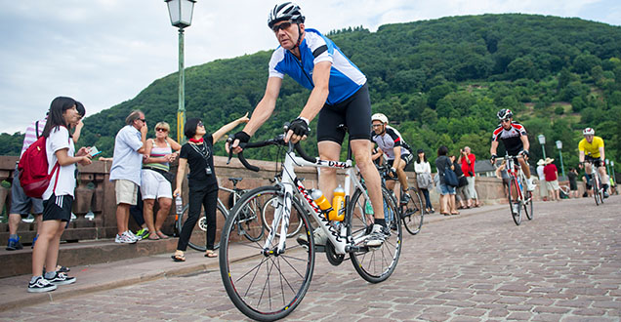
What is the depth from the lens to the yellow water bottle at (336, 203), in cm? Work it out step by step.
Opposite edges: (338, 186), (336, 221)
Actual size parallel to the image plane ~ 27.4 cm
Size in pixels = sqrt((338 - 336)**2 + (221 - 186)**2) = 35 px
Focal length ~ 490 px
Depth = focal length * actual size / size in pixels = 490 * 27.4 / 35 = 383.6 cm
